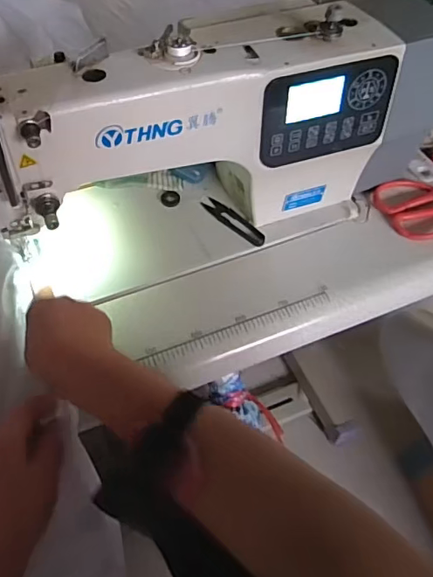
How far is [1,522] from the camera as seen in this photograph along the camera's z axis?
371mm

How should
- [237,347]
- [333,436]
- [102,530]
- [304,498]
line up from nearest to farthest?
[304,498], [102,530], [237,347], [333,436]

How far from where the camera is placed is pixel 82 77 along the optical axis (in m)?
0.417

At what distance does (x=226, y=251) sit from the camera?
61.1cm

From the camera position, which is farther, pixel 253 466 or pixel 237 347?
pixel 237 347

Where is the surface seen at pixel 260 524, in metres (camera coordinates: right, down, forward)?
(0.027, 0.151, 0.367)

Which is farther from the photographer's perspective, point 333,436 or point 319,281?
point 333,436

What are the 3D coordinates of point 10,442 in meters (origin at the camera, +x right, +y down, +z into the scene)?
(-0.158, 0.115, 0.396)

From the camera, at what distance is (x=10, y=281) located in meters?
0.547

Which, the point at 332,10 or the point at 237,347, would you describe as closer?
the point at 332,10

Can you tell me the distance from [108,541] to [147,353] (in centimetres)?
16.0

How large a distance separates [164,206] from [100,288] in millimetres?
136

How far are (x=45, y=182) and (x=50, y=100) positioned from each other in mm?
82

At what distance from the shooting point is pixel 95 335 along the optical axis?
17.71 inches

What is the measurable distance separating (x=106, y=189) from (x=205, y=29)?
25.4cm

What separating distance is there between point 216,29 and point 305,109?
0.404 feet

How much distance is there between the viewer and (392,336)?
1.029 metres

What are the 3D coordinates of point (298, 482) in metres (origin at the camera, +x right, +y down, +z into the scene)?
(0.051, 0.121, 0.357)

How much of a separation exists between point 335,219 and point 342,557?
40.1cm

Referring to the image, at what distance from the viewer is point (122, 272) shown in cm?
59.4

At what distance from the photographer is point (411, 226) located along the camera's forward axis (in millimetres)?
632

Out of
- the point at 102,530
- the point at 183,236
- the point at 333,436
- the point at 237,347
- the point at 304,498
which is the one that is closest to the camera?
the point at 304,498

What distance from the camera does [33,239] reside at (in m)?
0.588
